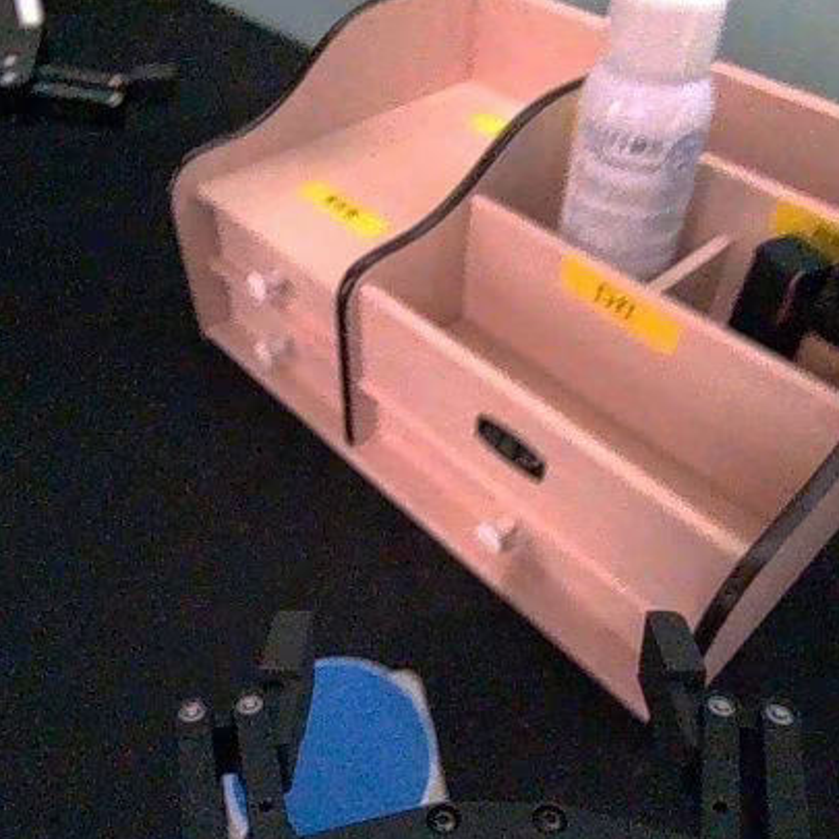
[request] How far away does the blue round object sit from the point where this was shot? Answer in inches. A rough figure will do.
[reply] 8 in
